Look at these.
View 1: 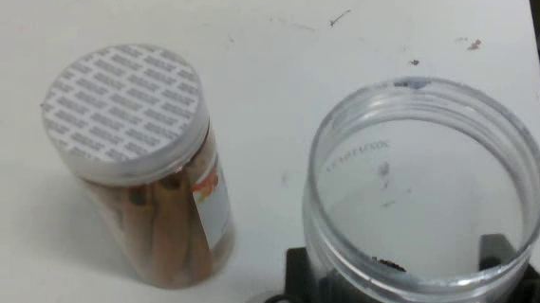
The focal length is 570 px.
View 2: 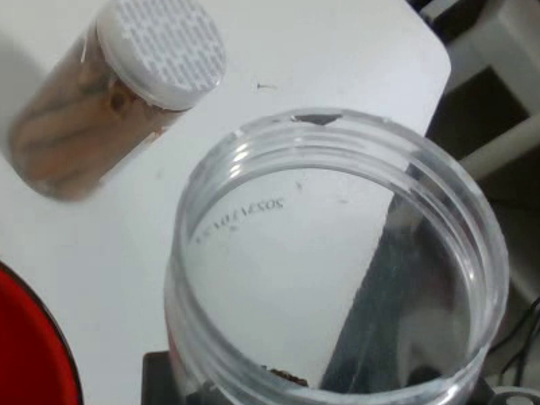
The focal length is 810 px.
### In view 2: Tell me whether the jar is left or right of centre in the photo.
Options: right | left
left

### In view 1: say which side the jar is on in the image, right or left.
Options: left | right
left

